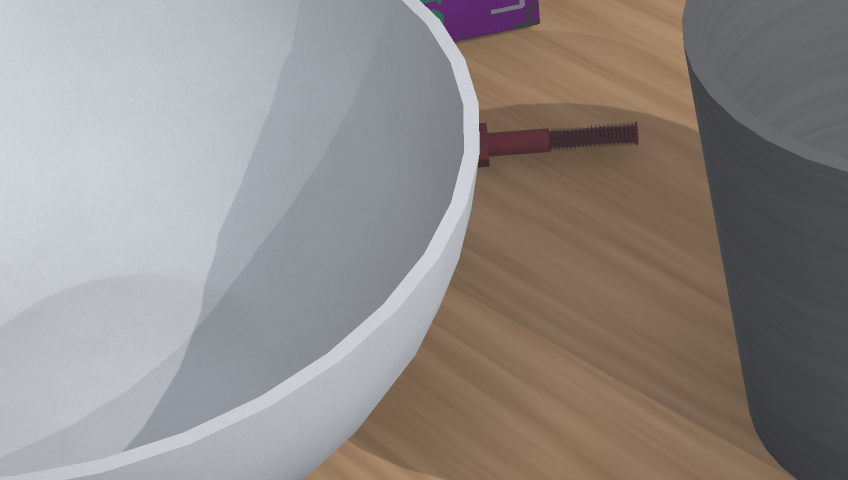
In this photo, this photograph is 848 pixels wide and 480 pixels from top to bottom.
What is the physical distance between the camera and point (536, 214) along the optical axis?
1.500 feet

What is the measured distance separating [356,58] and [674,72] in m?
0.100

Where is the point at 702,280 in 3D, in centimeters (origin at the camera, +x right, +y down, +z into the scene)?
(6.2, 0.9, 43.5)

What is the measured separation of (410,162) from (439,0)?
92mm

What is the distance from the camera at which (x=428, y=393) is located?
1.371 ft

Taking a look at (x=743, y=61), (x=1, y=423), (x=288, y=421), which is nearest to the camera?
(x=288, y=421)

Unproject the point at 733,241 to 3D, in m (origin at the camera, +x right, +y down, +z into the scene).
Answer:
(0.056, 0.000, 0.354)

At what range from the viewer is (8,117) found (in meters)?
0.454

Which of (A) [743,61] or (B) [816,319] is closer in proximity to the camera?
(B) [816,319]

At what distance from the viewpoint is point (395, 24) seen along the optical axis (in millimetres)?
414

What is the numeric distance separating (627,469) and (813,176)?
10.1 centimetres

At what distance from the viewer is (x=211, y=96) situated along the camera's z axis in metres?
0.453

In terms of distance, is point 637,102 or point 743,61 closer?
point 743,61

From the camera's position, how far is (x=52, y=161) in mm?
457

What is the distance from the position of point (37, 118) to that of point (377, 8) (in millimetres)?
92

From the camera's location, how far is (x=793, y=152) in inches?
12.46

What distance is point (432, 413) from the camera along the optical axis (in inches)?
16.28
